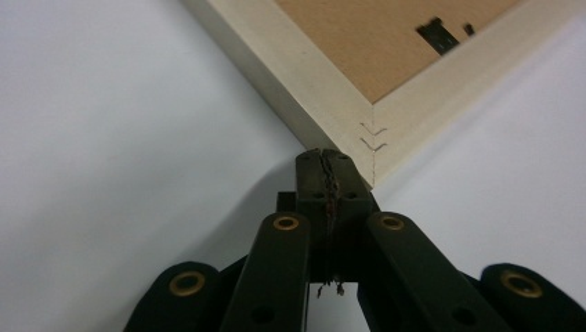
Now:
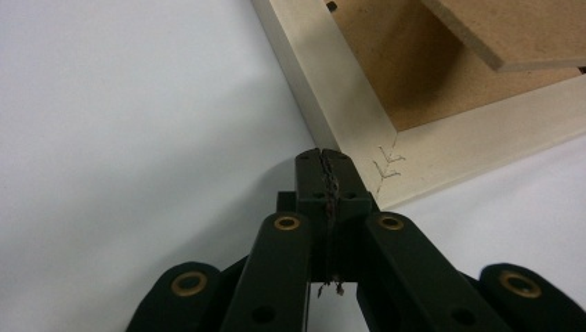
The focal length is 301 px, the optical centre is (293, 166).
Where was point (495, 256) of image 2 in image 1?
hidden
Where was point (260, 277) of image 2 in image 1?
on the gripper
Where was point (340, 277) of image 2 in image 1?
on the gripper
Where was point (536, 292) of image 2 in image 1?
on the gripper
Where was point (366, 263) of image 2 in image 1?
on the gripper
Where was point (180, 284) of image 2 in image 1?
on the gripper
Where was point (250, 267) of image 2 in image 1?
on the gripper
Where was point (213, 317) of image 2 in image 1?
on the gripper
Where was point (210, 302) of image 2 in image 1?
on the gripper
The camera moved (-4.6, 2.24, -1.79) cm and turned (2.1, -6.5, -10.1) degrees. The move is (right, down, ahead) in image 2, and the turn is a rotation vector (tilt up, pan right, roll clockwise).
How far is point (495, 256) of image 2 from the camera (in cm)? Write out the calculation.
Match in image 1: hidden, so can't triangulate
Estimated depth ≈ 15.4 cm
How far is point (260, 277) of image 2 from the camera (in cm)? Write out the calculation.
Match in image 1: it moves with the camera, so can't triangulate
Estimated depth ≈ 5.6 cm
